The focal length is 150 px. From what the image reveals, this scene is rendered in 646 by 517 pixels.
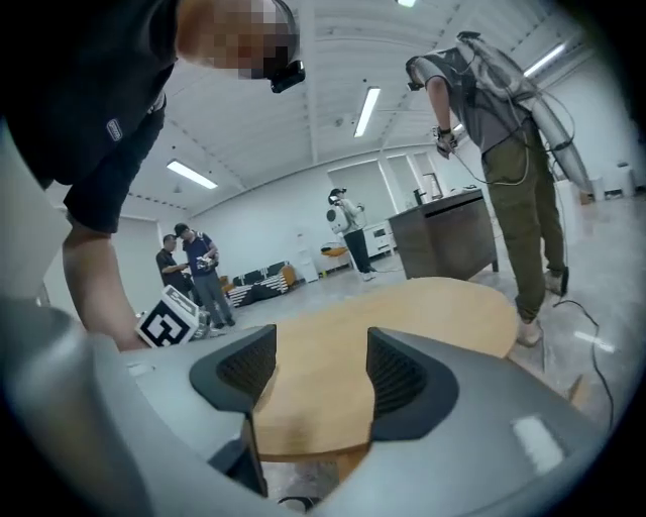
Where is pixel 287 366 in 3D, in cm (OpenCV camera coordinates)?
(-8.3, 27.4, 32.2)

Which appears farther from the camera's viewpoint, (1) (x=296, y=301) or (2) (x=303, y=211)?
(2) (x=303, y=211)

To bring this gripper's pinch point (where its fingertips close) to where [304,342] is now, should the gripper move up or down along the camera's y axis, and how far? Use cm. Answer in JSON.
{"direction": "down", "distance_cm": 20.3}

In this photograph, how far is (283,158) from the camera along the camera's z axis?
3.12 meters

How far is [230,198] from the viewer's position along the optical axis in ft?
11.87

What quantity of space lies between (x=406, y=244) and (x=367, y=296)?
795 mm

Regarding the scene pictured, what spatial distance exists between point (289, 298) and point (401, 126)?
4.69 meters

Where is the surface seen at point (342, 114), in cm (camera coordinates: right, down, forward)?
(40.0, -257.3, 222.8)

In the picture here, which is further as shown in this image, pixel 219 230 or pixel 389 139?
pixel 219 230

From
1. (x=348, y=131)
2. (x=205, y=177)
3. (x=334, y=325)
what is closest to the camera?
(x=334, y=325)

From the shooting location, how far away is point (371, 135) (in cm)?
312.8

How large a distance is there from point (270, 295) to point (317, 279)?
1.11 metres

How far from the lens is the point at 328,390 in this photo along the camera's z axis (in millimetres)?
225

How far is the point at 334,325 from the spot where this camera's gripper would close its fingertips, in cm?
38.9

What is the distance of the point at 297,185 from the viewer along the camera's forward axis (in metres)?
3.64

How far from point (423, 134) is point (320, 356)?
18.462 feet

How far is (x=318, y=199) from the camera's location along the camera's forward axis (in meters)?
3.66

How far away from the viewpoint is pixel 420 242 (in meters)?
0.96

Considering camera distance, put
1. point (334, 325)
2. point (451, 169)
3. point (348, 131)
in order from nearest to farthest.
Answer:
1. point (334, 325)
2. point (348, 131)
3. point (451, 169)

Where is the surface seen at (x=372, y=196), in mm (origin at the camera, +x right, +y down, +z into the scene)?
(1357, -1513, 3751)

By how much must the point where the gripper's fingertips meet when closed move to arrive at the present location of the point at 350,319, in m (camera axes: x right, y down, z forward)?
(0.101, 0.153, 0.350)

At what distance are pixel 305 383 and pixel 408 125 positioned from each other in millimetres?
4846

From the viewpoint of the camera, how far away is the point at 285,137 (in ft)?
8.15

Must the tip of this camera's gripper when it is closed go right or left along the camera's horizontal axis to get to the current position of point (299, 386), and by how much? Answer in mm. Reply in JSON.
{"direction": "left", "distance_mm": 36}

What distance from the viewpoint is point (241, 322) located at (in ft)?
6.73

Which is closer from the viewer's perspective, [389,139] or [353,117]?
[353,117]

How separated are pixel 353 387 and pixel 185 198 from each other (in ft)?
15.33
